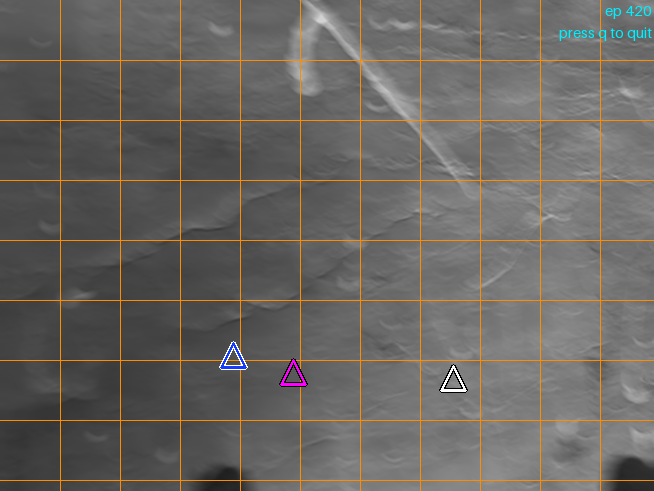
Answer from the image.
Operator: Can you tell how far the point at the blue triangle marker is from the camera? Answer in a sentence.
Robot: In this image, the depth of the point at the blue triangle marker is roughly 6.0 inches.
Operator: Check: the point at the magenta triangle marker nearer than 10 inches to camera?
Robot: Yep.
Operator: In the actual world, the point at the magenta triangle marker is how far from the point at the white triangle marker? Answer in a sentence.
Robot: The actual distance between the point at the magenta triangle marker and the point at the white triangle marker is close to 1.7 inches.
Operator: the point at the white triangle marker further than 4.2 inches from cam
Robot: Yep.
